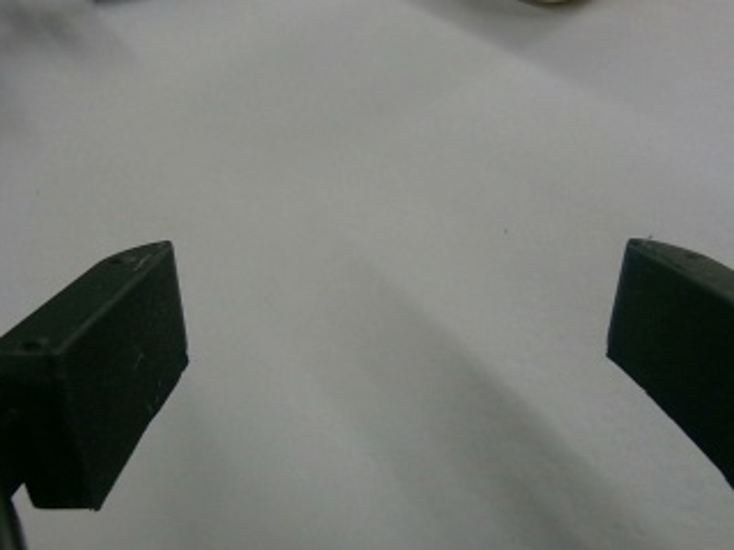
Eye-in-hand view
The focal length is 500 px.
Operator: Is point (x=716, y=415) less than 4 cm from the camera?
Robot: No
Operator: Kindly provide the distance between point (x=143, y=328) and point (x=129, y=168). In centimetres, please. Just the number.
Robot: 17.0
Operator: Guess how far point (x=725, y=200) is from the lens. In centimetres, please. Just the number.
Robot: 16.4
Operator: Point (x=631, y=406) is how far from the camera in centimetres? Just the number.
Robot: 13.5
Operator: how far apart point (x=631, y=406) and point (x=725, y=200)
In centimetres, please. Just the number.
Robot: 8.1
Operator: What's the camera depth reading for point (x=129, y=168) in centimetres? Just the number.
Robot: 22.4
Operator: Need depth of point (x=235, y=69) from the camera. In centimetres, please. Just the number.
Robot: 25.0
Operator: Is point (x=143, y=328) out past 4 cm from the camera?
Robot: Yes
